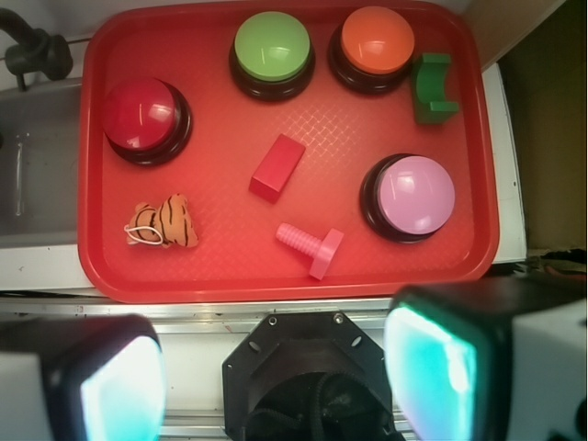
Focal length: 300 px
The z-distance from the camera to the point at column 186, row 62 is 31 cm.
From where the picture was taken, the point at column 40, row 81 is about 30 cm away.
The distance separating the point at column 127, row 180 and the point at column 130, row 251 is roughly 7 cm.
